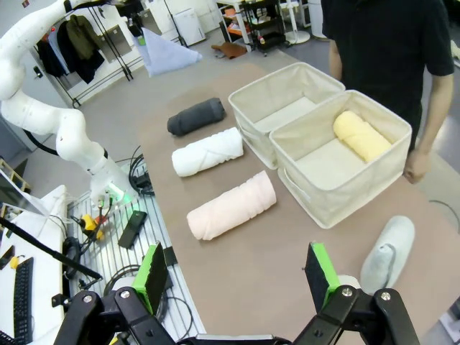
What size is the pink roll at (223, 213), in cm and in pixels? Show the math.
Actual size ≈ 20.8 cm
Opposite edges: (192, 231), (271, 186)
Size in the image = √((271 − 192)² + (231 − 186)²) = 91 px
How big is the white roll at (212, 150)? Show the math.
Actual size ≈ 20.9 cm
Opposite edges: (173, 166), (241, 139)
Size in the image = √((241 − 173)² + (166 − 139)²) = 73 px
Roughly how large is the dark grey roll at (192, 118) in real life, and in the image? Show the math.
Actual size ≈ 20.8 cm
Opposite edges: (167, 129), (222, 106)
Size in the image = √((222 − 167)² + (129 − 106)²) = 60 px
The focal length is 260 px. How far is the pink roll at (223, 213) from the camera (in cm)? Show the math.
Depth = focal length × actual size / size in the image = 260 × 20.8 / 91 = 59.4 cm
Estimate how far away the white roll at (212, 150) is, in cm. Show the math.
Depth = focal length × actual size / size in the image = 260 × 20.9 / 73 = 74.4 cm
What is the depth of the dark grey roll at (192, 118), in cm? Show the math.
Depth = focal length × actual size / size in the image = 260 × 20.8 / 60 = 90.1 cm
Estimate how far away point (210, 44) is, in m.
3.600
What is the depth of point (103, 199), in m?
0.972
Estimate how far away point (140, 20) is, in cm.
70.4
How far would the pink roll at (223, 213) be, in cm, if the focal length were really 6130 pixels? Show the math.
Depth = focal length × actual size / size in the image = 6130 × 20.8 / 91 = 1401.1 cm
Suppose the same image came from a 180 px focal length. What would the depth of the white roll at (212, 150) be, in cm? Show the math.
Depth = focal length × actual size / size in the image = 180 × 20.9 / 73 = 51.5 cm
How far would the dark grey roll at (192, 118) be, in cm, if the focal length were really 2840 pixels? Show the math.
Depth = focal length × actual size / size in the image = 2840 × 20.8 / 60 = 984.5 cm
